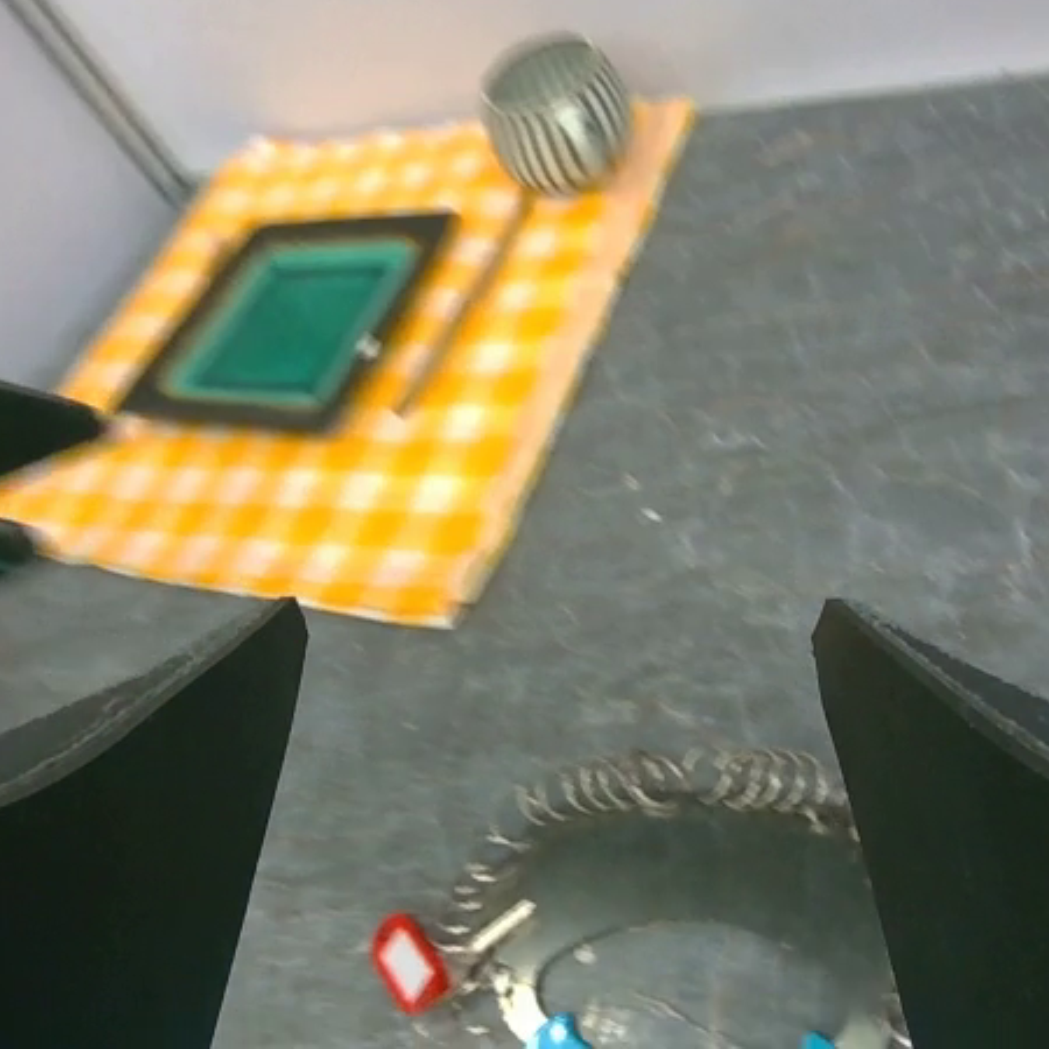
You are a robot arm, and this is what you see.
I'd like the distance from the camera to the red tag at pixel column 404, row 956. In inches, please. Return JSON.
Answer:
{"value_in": 14.2}
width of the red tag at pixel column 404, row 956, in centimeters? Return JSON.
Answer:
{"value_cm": 2.5}
